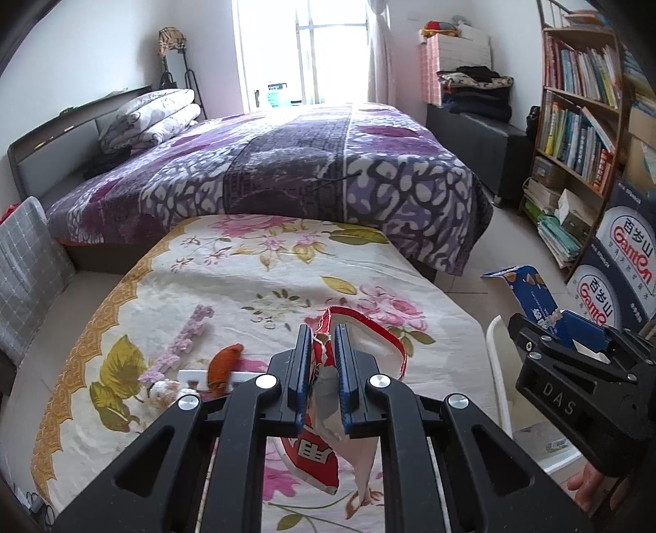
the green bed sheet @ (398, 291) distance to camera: No green bed sheet in this image.
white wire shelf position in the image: Can't see any white wire shelf.
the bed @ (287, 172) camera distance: 18.9 inches.
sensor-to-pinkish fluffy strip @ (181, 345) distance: 10.5 inches.
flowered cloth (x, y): (254, 287)
